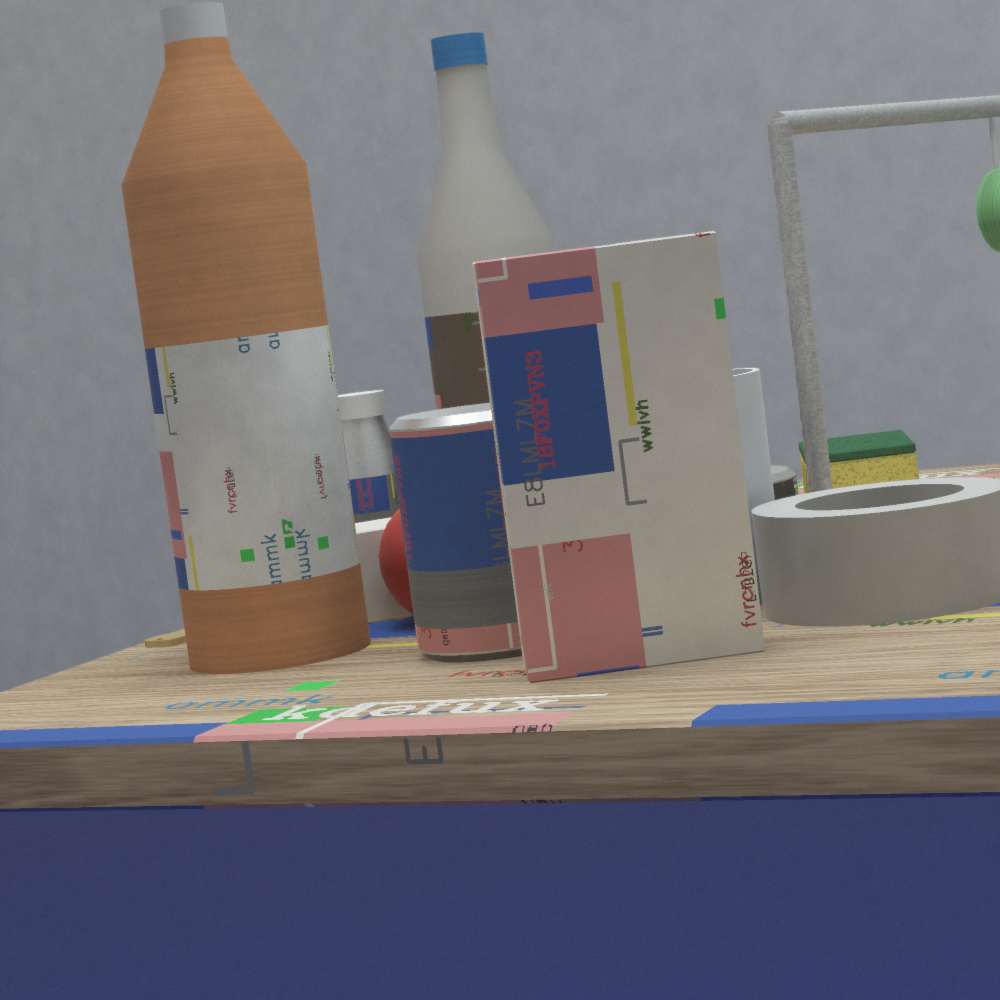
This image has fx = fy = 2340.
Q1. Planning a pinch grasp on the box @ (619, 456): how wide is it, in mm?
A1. About 100 mm

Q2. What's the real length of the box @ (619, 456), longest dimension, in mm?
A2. About 175 mm

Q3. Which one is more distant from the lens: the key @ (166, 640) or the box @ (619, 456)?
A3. The key

